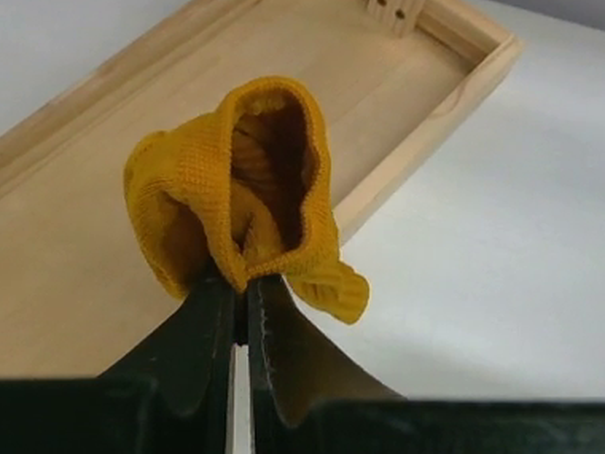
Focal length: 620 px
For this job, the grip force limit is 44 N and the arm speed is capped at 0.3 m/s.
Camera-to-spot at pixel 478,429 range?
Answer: 34mm
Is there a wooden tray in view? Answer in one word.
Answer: Yes
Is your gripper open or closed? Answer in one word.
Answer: Closed
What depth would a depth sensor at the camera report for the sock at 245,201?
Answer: 149mm
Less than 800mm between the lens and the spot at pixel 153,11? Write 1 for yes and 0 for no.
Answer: 1
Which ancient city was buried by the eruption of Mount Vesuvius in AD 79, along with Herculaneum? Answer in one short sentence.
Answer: The city of Pompeii was buried by that eruption.
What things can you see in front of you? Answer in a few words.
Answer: Yellow knitted cloth item, wooden tray, white surface, dark gripper
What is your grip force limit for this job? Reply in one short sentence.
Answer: My grip force limit is 44 N.
